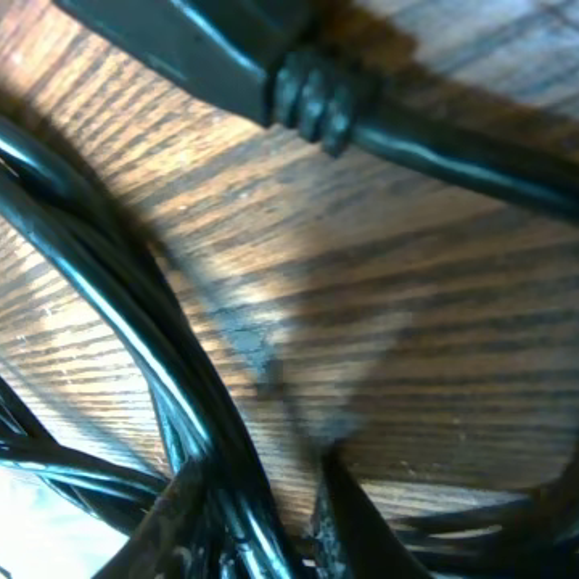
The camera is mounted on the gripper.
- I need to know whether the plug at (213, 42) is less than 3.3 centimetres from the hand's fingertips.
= no
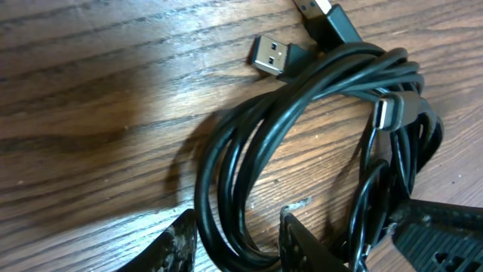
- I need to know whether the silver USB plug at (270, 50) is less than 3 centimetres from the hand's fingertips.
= no
